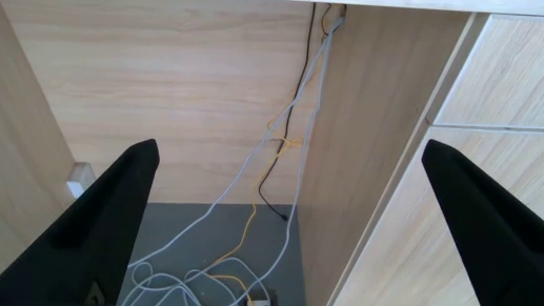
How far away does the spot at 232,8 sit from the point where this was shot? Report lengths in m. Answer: 0.807 m
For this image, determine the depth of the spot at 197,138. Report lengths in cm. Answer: 106.4 cm
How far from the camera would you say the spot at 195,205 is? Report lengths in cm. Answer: 126.1 cm
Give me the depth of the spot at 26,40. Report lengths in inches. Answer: 33.3 in
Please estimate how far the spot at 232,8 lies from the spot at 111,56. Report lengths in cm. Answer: 32.7 cm
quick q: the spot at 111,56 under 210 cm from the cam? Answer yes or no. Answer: Yes
